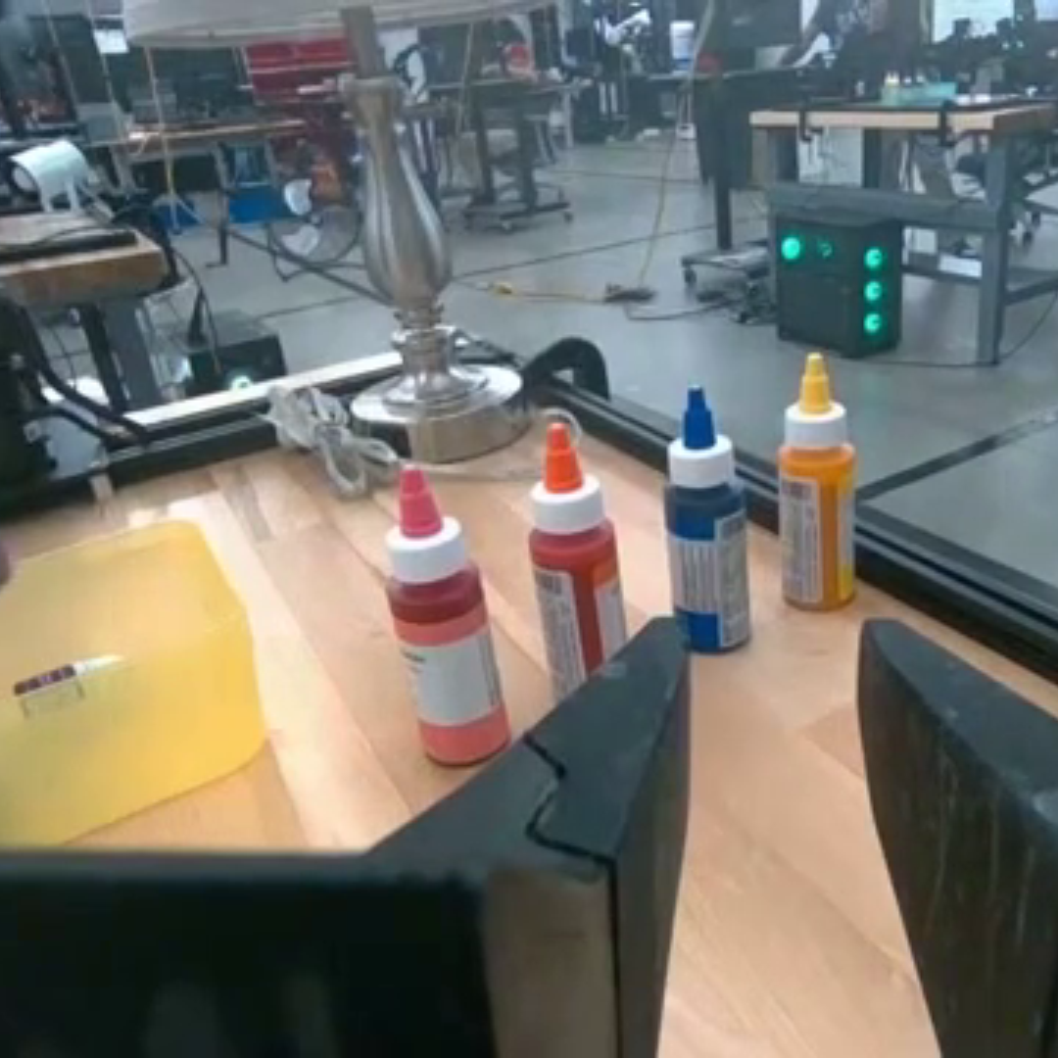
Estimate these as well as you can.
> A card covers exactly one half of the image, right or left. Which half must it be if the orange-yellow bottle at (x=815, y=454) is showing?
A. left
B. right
A
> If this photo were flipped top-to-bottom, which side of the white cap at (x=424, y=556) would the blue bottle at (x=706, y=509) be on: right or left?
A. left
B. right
B
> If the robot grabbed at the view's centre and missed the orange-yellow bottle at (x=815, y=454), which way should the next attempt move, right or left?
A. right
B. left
A
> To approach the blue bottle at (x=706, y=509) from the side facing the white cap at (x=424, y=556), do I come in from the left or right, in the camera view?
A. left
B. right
A
